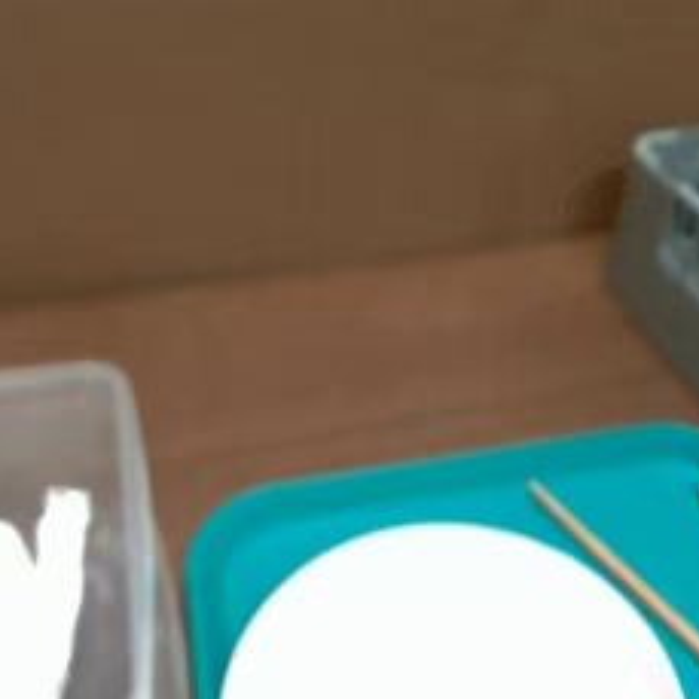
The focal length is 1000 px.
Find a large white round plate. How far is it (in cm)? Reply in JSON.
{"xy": [450, 682], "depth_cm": 42.3}
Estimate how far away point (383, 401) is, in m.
0.583
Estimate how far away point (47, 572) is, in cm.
41.2
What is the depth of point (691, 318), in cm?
60.7
